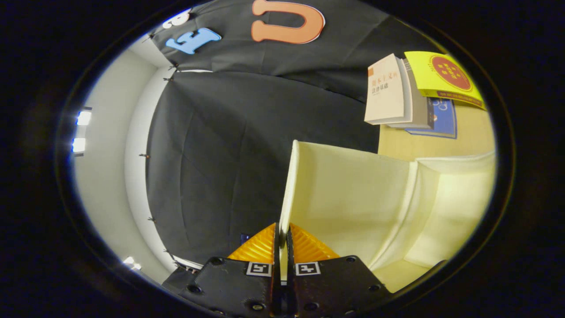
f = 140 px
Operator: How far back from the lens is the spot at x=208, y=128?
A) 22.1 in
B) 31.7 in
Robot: B
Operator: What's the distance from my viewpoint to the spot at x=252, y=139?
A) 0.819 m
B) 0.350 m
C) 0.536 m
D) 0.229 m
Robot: A
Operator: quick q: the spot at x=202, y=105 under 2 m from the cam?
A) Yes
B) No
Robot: A
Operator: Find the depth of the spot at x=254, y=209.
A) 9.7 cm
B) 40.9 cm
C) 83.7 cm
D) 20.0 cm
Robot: C
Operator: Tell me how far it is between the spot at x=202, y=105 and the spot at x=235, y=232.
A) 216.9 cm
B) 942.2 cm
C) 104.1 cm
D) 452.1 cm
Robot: C
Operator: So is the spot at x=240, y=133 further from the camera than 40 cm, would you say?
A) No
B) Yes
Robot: B
